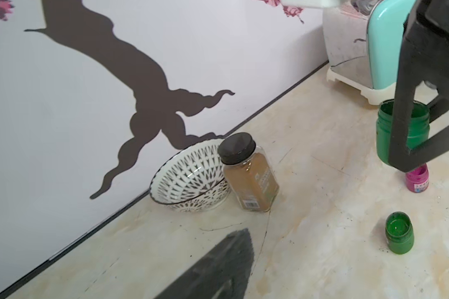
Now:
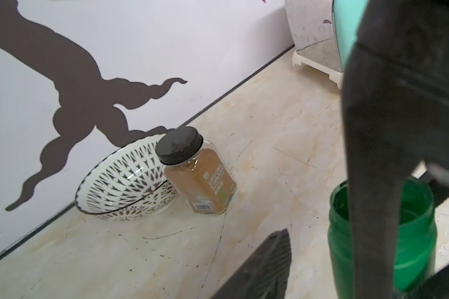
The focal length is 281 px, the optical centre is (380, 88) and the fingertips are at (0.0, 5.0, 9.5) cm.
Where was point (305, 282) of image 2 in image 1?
[340, 277]
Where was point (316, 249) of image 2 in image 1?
[351, 249]
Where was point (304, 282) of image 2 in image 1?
[339, 277]
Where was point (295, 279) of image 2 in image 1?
[331, 274]
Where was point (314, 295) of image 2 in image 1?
[350, 289]
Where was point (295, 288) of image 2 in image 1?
[332, 281]
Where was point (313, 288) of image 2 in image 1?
[348, 282]
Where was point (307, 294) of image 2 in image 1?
[343, 288]
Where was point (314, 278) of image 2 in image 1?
[349, 274]
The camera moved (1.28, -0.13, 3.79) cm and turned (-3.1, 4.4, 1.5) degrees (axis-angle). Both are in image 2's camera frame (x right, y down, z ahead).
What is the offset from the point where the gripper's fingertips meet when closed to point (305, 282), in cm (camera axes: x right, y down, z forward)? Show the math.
Match in image 1: (340, 277)
Lens distortion: small
Corrected for the turn = (340, 277) rotated by (3.1, -4.4, -1.5) degrees = (324, 259)
Parallax in y = 259 - 282 = -23 px
Pixels from centre = 259 - 88 = 171 px
Depth = (focal length × move down - pixels from centre × move ahead) / parallax = (281 × (-0.13) - 171 × 3.79) / (-23) = (-36.53 - 648.09) / (-23) = -684.62 / (-23) = 29.8 cm
Right of the camera ≈ -8.0 cm
Down from the camera ≈ 19.4 cm
From the fingertips = (right, down, depth) - fingertips = (-8.0, 19.4, 29.8) - (0.0, 5.0, 9.5) = (-8.0, 14.4, 20.3) cm
Would the fingertips close on that exact spot? no
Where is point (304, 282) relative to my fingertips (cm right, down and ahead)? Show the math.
Match in image 1: (339, 277)
Lens distortion: small
Corrected for the turn = (339, 277) rotated by (3.1, -4.4, -1.5) degrees = (323, 259)
Parallax in y = 259 - 282 = -23 px
Pixels from centre = 259 - 88 = 171 px
Depth = (focal length × move down - pixels from centre × move ahead) / parallax = (281 × (-0.13) - 171 × 3.79) / (-23) = (-36.53 - 648.09) / (-23) = -684.62 / (-23) = 29.8 cm
Right of the camera ≈ -8.1 cm
Down from the camera ≈ 19.4 cm
From the fingertips = (right, down, depth) - fingertips = (-8.1, 19.4, 29.8) - (0.0, 5.0, 9.5) = (-8.1, 14.4, 20.3) cm
Would the fingertips close on that exact spot? no
